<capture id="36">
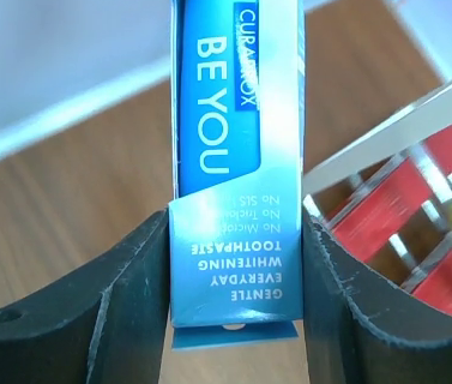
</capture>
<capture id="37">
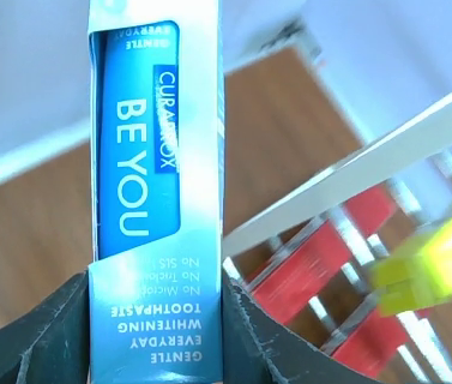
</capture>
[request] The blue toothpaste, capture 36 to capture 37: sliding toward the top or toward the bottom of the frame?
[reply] toward the bottom
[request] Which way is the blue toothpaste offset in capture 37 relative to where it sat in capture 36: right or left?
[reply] left
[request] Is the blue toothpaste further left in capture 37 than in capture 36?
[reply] yes
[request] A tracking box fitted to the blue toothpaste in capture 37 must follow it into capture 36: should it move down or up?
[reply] up
